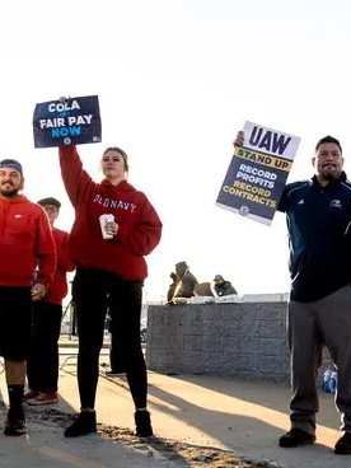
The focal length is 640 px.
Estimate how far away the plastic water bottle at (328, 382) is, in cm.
748.4
